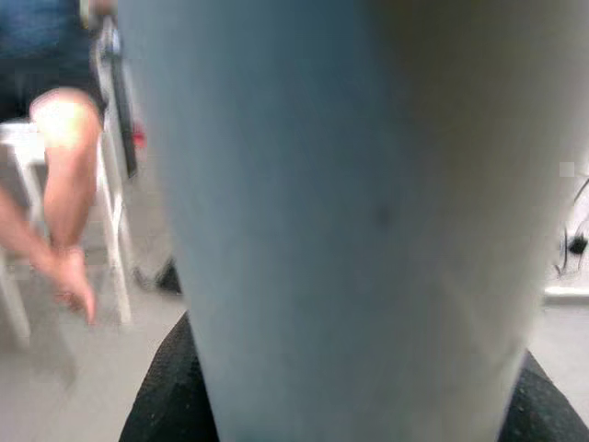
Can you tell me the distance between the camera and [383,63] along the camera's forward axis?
0.134 feet

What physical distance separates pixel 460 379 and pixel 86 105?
3.550 ft

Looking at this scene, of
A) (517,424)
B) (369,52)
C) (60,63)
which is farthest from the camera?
(60,63)

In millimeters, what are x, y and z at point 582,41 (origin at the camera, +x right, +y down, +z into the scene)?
(38, -23, 49)

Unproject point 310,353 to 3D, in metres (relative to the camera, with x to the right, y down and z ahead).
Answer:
(0.003, 0.020, 0.057)

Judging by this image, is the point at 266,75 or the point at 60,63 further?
the point at 60,63

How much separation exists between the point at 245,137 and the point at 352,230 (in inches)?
0.71

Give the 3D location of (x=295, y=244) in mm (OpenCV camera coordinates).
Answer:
(0, 3, 50)

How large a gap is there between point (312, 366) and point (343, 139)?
3.5 cm

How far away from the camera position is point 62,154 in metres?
0.878

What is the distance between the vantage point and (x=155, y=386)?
0.219ft

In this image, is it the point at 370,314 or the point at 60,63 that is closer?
the point at 370,314

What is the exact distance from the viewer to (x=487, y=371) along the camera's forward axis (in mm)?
60

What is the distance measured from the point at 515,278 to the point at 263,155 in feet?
0.144

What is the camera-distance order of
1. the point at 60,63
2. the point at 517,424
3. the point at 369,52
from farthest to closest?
the point at 60,63
the point at 517,424
the point at 369,52

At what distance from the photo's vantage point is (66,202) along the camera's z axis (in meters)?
0.923

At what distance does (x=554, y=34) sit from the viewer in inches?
1.82

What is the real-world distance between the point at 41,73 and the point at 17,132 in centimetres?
16.6

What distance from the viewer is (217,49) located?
0.140 feet

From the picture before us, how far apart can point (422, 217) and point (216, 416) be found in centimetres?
5.2

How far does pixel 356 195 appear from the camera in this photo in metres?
0.047

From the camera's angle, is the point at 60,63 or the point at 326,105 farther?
the point at 60,63

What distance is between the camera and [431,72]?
0.042 metres
